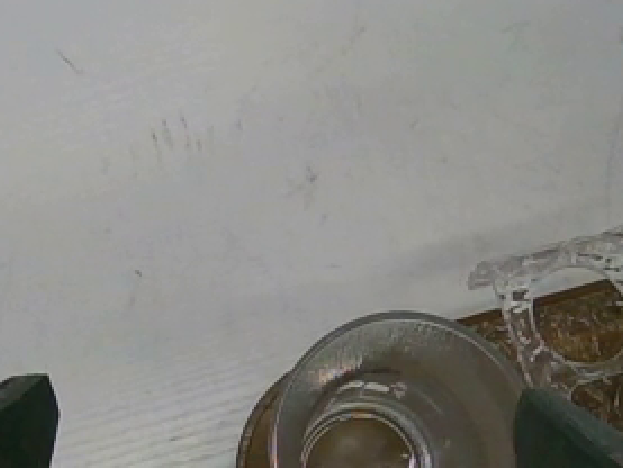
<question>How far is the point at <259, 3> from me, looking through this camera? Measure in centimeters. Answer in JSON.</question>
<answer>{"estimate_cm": 46.8}</answer>
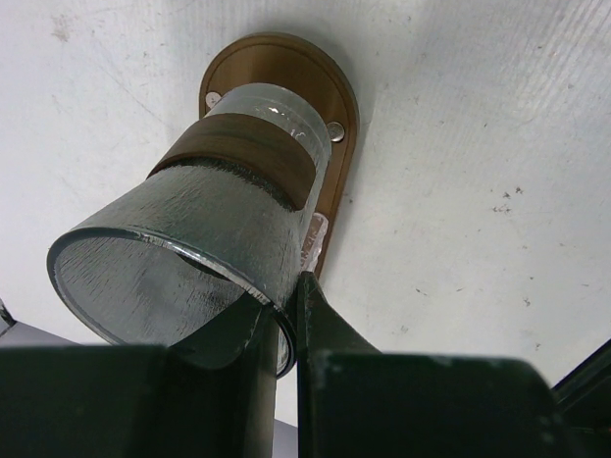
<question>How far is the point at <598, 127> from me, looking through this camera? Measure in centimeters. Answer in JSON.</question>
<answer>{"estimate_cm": 20.6}</answer>
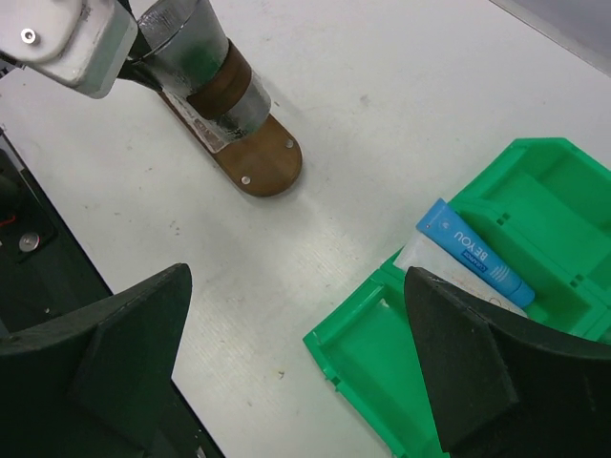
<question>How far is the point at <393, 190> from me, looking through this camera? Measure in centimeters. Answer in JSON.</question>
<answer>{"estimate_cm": 49.6}</answer>
